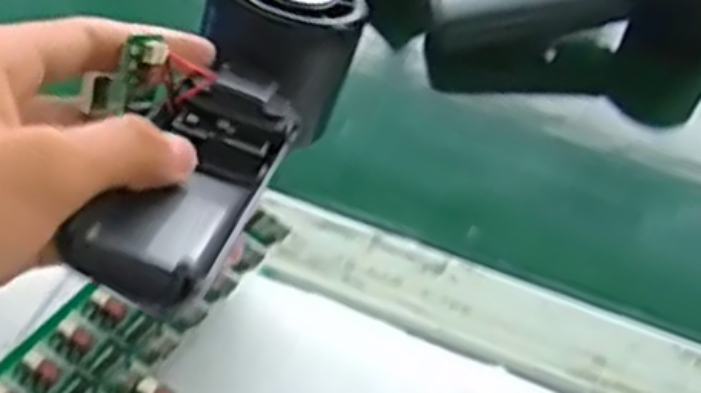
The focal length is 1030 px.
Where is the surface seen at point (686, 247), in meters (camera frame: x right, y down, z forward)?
(0.153, 0.024, 0.465)

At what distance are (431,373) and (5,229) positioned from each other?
18.1 cm

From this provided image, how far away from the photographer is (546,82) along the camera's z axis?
0.558 meters

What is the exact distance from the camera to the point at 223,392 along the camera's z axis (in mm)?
369

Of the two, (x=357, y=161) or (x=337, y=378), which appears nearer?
(x=337, y=378)

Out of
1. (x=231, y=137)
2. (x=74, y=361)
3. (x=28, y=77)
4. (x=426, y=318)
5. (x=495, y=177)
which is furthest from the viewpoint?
(x=495, y=177)

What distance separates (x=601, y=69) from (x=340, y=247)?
0.194 m

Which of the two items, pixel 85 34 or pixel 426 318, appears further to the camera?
pixel 426 318

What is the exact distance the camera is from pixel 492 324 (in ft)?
1.426

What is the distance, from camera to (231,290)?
0.391 m

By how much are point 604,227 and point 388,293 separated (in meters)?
0.117

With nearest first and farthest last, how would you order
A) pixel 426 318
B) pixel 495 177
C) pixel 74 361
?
pixel 74 361 → pixel 426 318 → pixel 495 177

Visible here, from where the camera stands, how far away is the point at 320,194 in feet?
1.714

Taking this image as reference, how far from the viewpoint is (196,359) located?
37.4 cm

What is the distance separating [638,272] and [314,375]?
17.7 cm

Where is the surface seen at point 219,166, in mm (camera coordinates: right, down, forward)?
(-41, -9, 323)

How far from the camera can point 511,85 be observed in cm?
55.9

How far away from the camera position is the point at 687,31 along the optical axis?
54.5cm

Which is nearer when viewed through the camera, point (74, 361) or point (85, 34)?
point (85, 34)

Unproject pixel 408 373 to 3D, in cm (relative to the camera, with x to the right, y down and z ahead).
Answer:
(2.1, 6.5, 38.2)

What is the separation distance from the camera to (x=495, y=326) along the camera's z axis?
17.09 inches

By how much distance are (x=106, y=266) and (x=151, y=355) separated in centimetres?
10.8
